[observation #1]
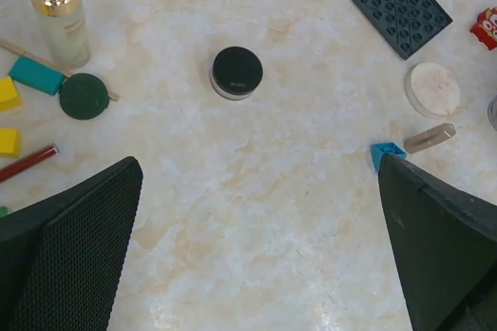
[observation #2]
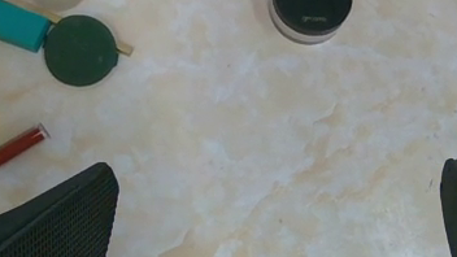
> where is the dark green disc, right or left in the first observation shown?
Left
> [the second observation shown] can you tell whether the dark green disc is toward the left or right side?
Left
